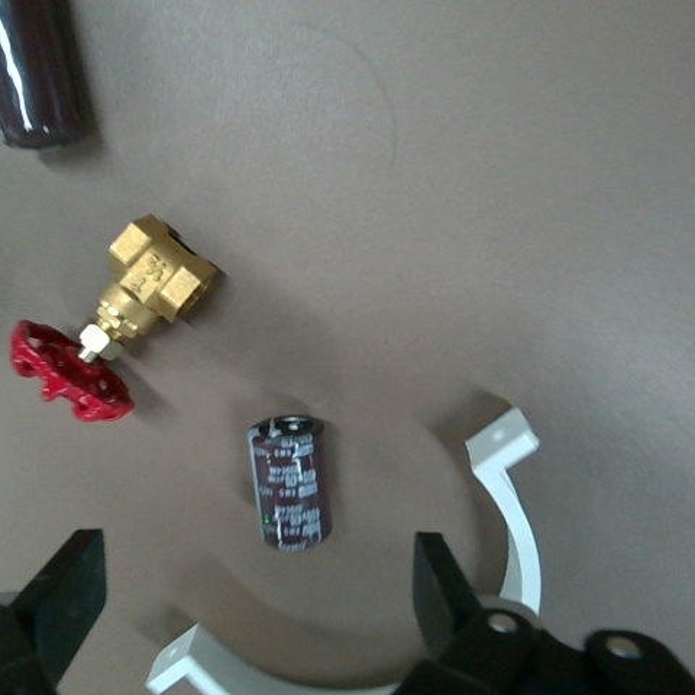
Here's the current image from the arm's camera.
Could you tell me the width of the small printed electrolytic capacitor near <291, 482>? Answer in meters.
0.027 m
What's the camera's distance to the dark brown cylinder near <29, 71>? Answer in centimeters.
19.4 cm
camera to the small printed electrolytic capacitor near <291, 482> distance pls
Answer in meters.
0.214 m
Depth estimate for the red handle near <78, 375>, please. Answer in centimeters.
20.6 cm
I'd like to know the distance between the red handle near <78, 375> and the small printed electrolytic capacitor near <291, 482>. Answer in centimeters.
8.9 cm
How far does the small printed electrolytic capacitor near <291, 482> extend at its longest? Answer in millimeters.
53 mm
